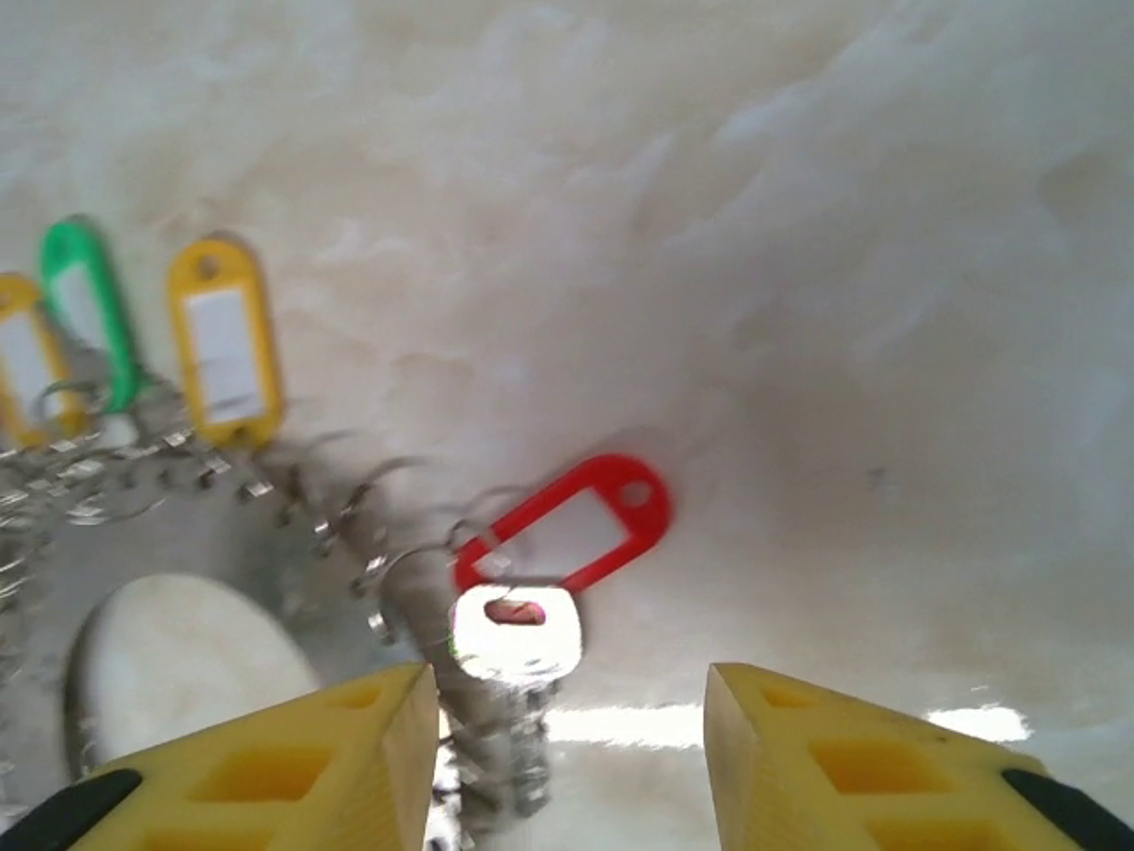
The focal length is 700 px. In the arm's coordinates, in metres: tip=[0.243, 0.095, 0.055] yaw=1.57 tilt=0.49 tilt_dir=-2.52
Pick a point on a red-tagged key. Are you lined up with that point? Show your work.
Red-tagged key: pixel (571, 520)
Where the gripper would land: (641, 596)
Error right in the picture: about -0.014 m
Error up in the picture: about 0.014 m
Picture right, in the arm's axes = (cos(yaw), sin(yaw)) = (cos(1.57), sin(1.57)) = (0.001, 1.000)
Picture up, in the arm's axes = (-sin(yaw), cos(yaw)) = (-1.000, 0.001)
Move = error right * picture right + error up * picture up = -0.014 * (0.001, 1.000) + 0.014 * (-1.000, 0.001) = (-0.014, -0.014) m
Target = tip + move = (0.243, 0.095) + (-0.014, -0.014) = (0.229, 0.081) m
Length of the move = sqrt((-0.014)^2 + (-0.014)^2) = 0.01980 m
Lined up (within 0.02 m)? 0.01980 < 0.02, so yes
